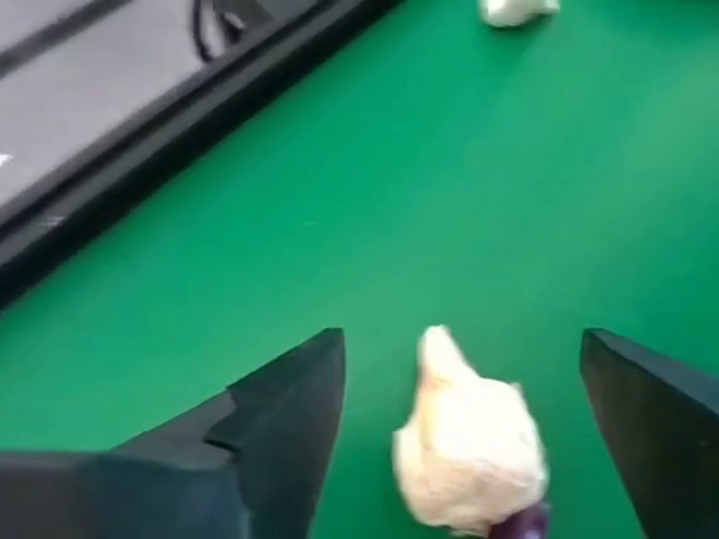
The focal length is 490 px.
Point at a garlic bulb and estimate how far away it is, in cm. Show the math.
Location: (465, 448)
Opposite edges: (408, 418), (544, 455)
Span in pixels = √((544 - 408)² + (455 - 418)²) = 141 px
Real span ≈ 3.9 cm
Distance = focal length × real span / span in pixels = 490 × 3.9 / 141 = 13.6 cm
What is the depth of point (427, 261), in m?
0.19
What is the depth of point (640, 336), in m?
0.19
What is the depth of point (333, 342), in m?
0.10
